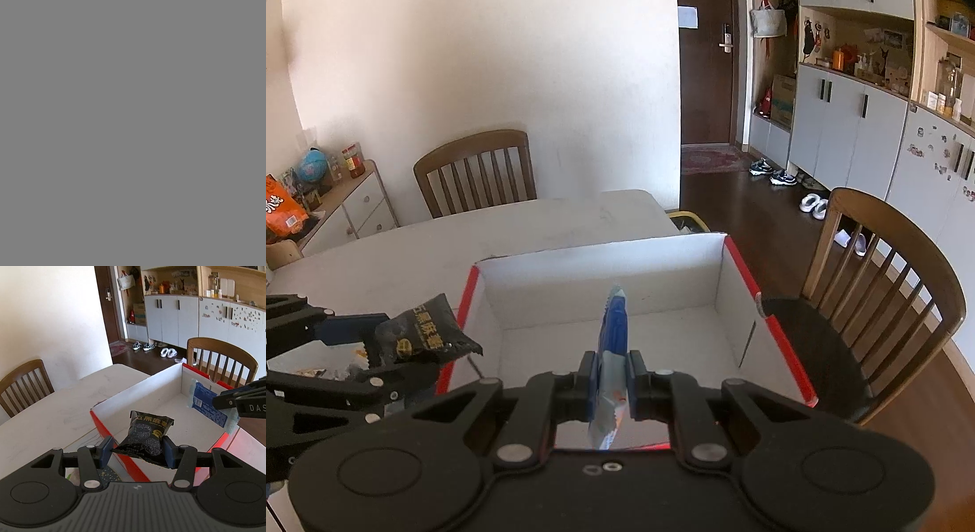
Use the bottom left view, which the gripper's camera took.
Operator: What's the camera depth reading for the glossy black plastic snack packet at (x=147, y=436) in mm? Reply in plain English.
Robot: The glossy black plastic snack packet at (x=147, y=436) lies at roughly 135 mm from the camera.
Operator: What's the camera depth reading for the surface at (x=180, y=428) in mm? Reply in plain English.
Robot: The surface at (x=180, y=428) lies at roughly 361 mm from the camera.
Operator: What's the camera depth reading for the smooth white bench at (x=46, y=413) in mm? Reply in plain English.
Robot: The smooth white bench at (x=46, y=413) lies at roughly 475 mm from the camera.
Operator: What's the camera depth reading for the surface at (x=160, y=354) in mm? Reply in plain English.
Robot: The surface at (x=160, y=354) lies at roughly 2477 mm from the camera.
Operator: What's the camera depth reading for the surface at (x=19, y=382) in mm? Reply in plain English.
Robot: The surface at (x=19, y=382) lies at roughly 919 mm from the camera.
